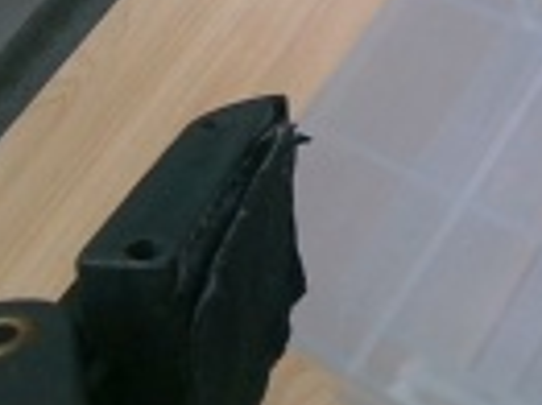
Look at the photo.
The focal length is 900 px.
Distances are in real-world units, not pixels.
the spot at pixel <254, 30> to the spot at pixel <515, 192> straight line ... 18.1 centimetres
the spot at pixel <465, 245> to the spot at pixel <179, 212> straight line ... 31.5 centimetres
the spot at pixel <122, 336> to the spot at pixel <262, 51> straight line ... 41.7 centimetres
